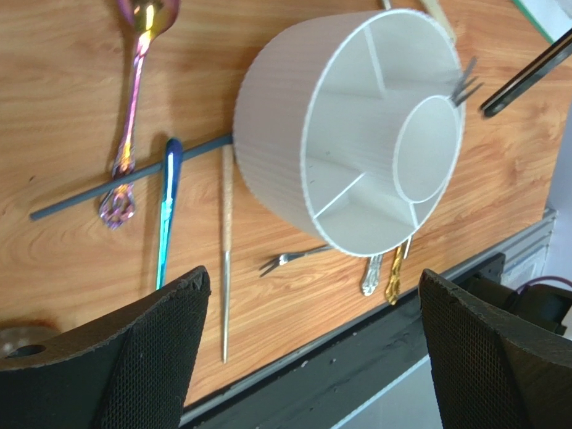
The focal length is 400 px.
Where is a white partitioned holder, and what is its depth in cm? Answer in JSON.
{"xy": [348, 124], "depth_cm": 23.6}
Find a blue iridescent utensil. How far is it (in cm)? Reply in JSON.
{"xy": [173, 153], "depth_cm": 24.3}
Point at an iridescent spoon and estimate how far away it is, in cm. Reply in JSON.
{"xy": [153, 22], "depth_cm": 21.1}
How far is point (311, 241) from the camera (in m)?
0.365
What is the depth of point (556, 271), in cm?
79.5
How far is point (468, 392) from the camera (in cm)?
9.9
